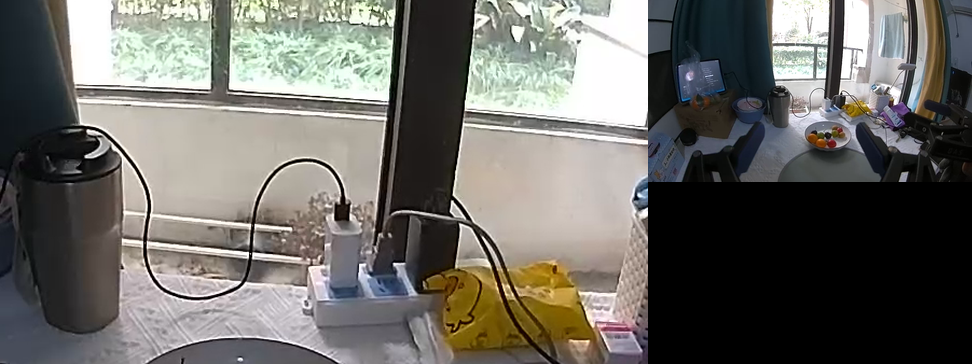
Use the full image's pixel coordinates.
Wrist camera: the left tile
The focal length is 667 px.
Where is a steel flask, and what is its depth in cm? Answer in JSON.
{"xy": [71, 229], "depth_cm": 52.8}
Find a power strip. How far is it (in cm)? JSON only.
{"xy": [366, 294], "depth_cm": 59.7}
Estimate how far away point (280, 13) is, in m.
2.067
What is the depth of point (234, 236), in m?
2.135
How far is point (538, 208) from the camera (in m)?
2.001
